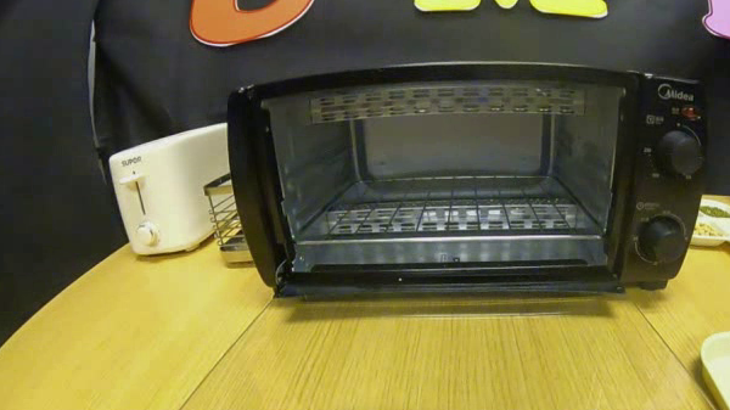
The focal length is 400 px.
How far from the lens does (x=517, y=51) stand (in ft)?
1.708

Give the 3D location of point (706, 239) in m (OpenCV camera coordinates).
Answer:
(0.327, 0.023, 0.271)

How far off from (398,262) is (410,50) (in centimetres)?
41.9

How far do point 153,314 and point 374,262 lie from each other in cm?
22.3

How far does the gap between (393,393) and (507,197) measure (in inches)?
9.03

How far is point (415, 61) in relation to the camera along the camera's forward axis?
1.817ft

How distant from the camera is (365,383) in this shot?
20.1 centimetres

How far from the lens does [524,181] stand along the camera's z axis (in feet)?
1.235

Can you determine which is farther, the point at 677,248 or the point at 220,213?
the point at 220,213

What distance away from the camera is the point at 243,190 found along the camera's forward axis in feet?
0.873

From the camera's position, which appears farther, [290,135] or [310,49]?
[310,49]

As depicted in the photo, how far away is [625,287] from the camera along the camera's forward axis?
0.246 meters

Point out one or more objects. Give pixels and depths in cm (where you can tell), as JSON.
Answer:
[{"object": "small divided dish", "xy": [728, 223], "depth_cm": 28.7}, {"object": "black electric oven", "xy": [456, 179], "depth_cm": 40.8}, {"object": "small wire rack", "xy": [224, 214]}, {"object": "white toaster", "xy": [166, 187], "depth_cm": 40.4}]

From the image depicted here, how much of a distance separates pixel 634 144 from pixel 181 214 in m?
0.441

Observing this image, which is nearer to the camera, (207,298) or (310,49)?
(207,298)

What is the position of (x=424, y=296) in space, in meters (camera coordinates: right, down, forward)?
(0.042, 0.076, 0.276)

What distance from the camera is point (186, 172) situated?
421 millimetres

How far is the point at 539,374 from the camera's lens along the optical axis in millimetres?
181
